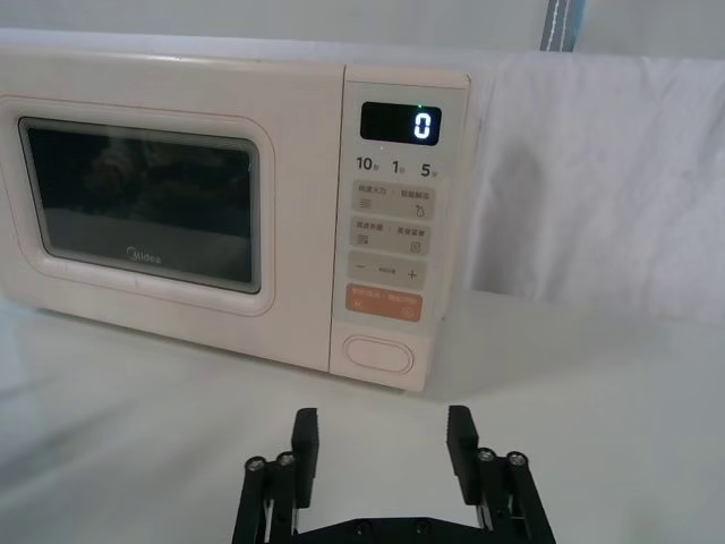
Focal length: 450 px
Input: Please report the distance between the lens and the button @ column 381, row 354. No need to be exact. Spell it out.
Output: fourteen inches
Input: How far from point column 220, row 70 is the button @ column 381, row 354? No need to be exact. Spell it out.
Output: nine inches
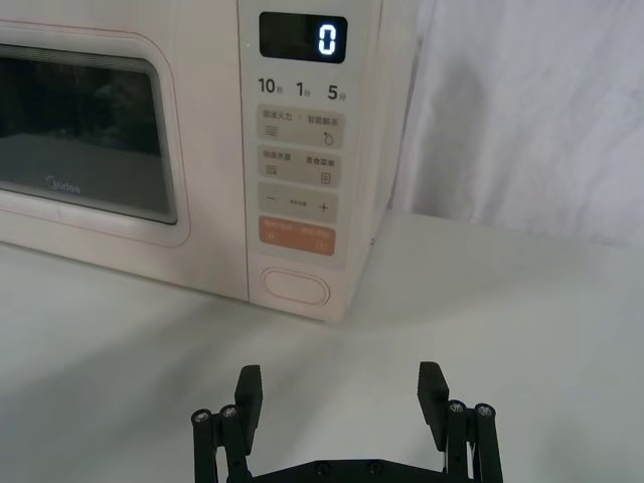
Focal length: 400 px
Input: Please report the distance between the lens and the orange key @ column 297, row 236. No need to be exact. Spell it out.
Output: eleven inches
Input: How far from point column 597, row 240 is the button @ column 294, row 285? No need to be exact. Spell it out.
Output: nineteen inches
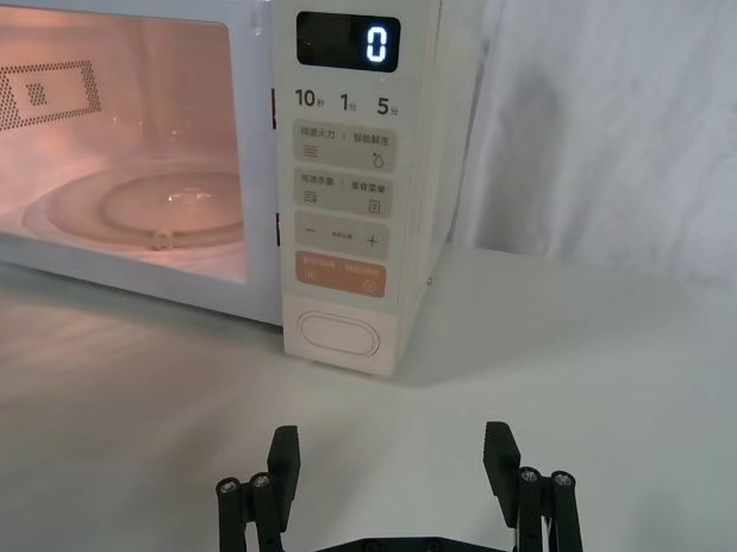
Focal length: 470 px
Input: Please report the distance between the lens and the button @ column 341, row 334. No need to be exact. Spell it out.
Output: twelve inches
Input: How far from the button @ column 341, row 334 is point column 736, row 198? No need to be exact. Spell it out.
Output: nineteen inches
